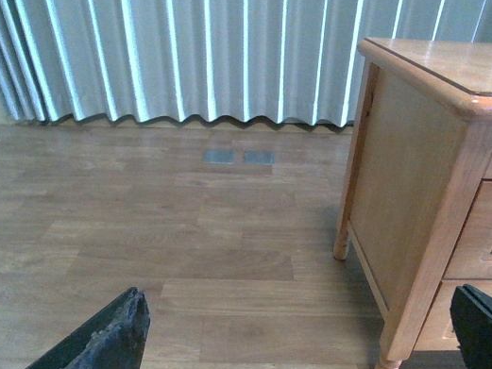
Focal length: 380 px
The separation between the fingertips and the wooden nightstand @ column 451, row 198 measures 410 millimeters.
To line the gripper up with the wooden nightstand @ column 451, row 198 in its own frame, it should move 219 millimeters right and 127 millimeters down.
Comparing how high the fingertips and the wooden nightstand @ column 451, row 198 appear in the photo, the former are lower.
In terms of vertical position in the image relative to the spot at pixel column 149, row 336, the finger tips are further up.
